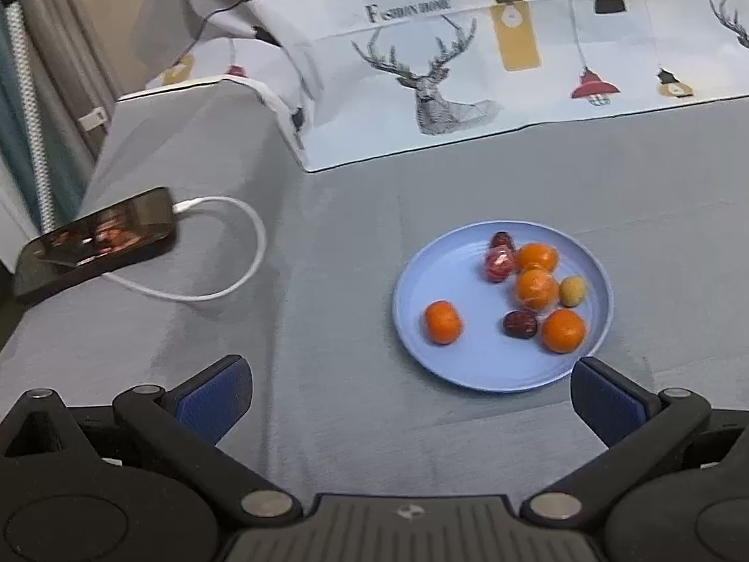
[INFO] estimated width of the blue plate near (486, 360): 20 cm
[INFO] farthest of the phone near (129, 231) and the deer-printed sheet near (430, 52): the deer-printed sheet
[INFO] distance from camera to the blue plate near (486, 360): 41 cm
